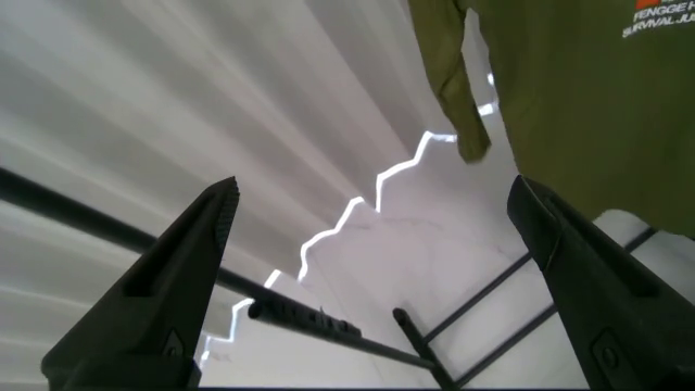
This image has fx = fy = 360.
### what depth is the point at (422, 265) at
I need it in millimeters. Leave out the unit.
1158

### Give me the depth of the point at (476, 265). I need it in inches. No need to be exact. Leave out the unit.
42

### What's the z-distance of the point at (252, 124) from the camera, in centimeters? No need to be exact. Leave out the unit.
99

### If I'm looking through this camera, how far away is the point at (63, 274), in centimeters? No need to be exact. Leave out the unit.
97

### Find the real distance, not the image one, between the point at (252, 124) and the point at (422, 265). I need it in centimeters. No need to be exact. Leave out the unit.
69

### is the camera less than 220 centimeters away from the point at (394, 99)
Yes.

